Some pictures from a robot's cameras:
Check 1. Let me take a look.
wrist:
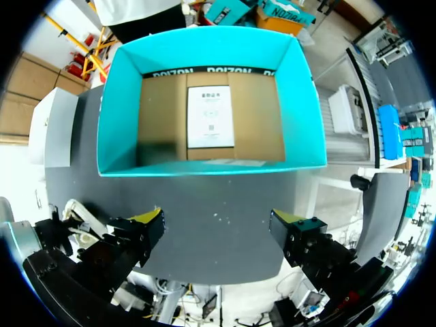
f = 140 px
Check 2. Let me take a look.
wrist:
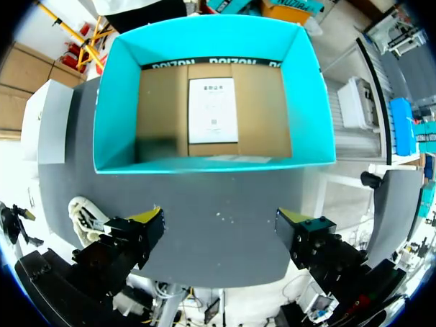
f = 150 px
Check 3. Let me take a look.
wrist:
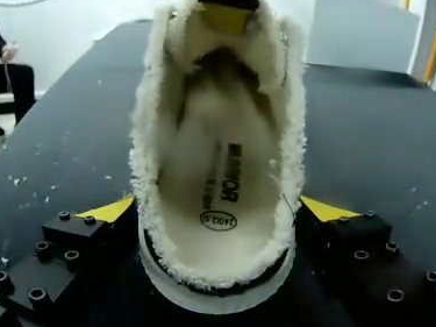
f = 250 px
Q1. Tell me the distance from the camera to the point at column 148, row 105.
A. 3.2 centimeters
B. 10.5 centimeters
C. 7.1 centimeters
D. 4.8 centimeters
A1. B

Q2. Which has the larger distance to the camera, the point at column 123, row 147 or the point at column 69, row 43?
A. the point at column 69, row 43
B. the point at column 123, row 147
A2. A

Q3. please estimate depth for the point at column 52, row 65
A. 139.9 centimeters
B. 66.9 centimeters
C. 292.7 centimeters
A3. A

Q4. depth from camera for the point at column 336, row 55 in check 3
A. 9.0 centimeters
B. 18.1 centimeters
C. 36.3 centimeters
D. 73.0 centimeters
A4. C

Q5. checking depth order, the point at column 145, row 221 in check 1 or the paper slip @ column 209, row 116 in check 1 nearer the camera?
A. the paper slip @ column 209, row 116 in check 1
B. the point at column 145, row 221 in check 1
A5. B

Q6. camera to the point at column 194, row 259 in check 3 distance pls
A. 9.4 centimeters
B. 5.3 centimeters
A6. A

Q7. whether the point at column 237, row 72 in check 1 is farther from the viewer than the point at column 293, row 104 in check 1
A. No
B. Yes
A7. B

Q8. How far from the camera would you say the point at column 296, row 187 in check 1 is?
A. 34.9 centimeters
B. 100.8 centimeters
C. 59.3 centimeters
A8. A

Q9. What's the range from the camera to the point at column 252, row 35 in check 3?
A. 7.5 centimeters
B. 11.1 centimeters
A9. B

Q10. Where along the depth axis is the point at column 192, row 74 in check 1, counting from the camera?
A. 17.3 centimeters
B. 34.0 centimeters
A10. B

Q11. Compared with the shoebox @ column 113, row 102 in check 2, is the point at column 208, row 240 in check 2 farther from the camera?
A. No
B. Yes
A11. B

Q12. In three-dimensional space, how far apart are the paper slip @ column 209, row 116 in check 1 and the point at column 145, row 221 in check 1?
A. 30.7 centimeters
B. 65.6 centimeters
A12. A

